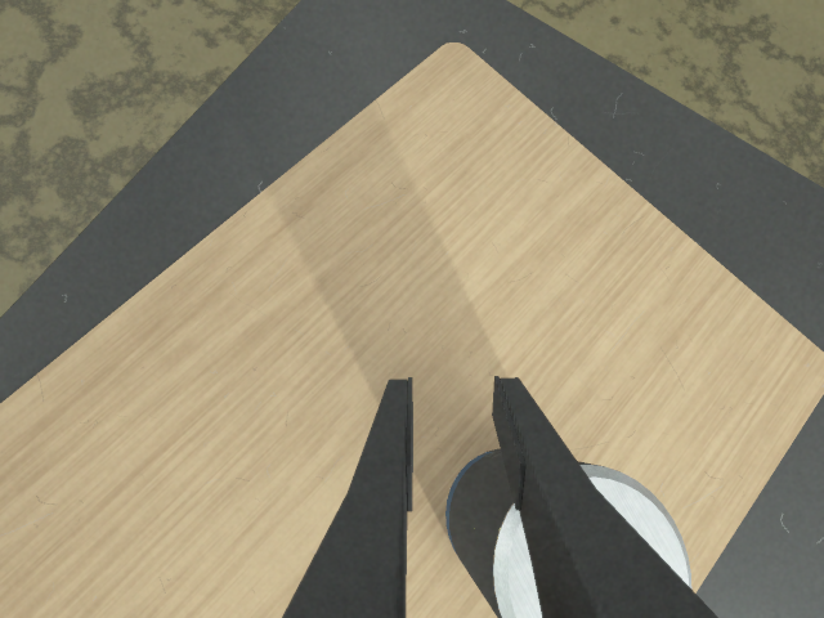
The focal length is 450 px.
Question: What's the hand-relative offset to pixel [751, 524] in cm? Answer in a sentence.
Answer: To land the fingertips on pixel [751, 524], translate the gripper 19.6 cm to the right, 15.4 cm down and 8.4 cm forward.

Question: What's the hand-relative offset to pixel [117, 489] in cm? Answer in a sentence.
Answer: To land the fingertips on pixel [117, 489], translate the gripper 17.6 cm to the left, 11.2 cm down and 6.9 cm forward.

Question: What's the hand-relative offset to pixel [171, 155] in cm? Answer in a sentence.
Answer: To land the fingertips on pixel [171, 155], translate the gripper 17.5 cm to the left, 5.2 cm up and 19.9 cm forward.

